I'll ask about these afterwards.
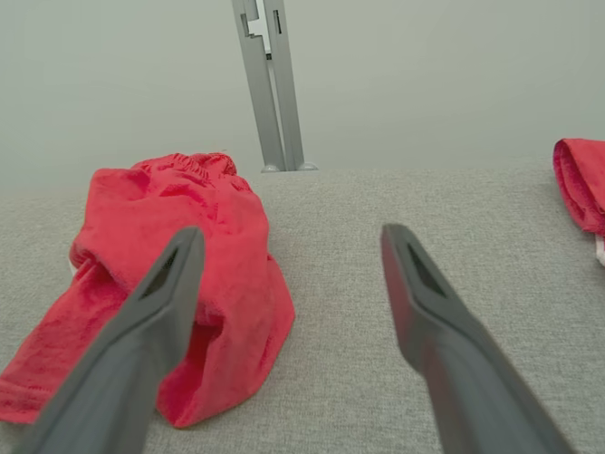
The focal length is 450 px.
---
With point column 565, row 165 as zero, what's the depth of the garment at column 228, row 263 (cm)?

About -13.1 cm

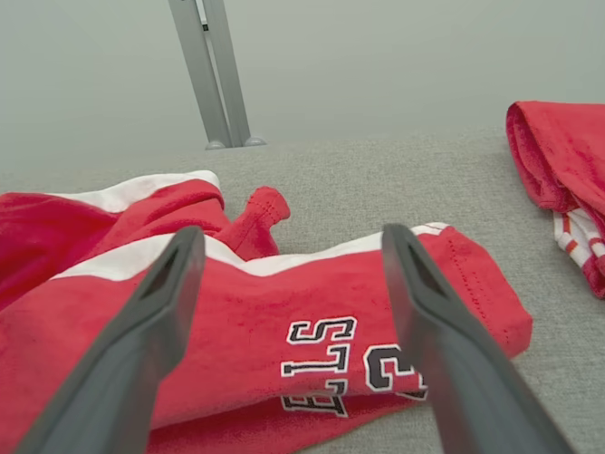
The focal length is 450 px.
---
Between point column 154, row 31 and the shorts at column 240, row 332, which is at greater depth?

Point column 154, row 31

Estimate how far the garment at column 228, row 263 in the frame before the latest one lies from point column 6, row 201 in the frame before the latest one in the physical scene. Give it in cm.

About 44.3 cm

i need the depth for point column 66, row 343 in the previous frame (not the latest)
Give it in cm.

About 20.6 cm

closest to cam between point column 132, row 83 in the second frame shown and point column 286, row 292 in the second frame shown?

Point column 286, row 292 in the second frame shown

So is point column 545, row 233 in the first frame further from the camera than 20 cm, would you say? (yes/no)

Yes

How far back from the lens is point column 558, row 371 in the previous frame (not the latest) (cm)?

About 23.2 cm

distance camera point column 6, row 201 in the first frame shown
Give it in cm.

About 52.3 cm

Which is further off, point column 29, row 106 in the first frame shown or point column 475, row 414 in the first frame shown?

Point column 29, row 106 in the first frame shown

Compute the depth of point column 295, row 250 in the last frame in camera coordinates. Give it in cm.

About 27.3 cm

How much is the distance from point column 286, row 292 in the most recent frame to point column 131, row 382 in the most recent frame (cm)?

About 11.5 cm

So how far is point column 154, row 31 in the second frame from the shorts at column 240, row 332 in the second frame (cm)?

About 62.9 cm

